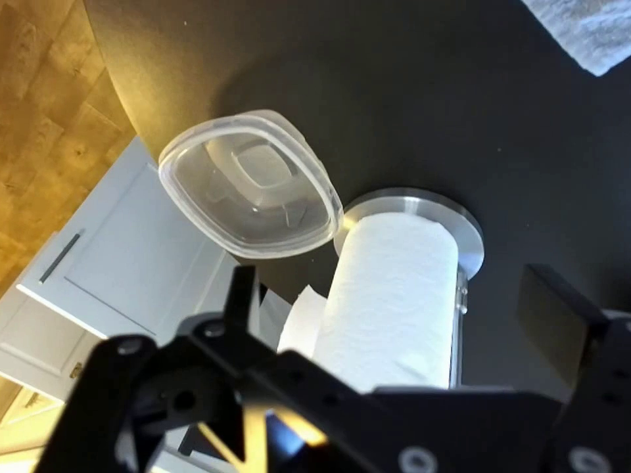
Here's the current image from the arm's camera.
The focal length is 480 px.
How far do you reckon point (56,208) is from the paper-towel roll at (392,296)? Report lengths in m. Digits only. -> 1.939
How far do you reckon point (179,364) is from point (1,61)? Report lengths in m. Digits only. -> 1.729
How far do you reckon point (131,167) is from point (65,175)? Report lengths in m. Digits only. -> 0.699
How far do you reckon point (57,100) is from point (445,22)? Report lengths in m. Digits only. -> 1.499
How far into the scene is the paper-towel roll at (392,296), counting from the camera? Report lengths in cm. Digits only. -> 44.5
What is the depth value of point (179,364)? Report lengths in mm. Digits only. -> 111
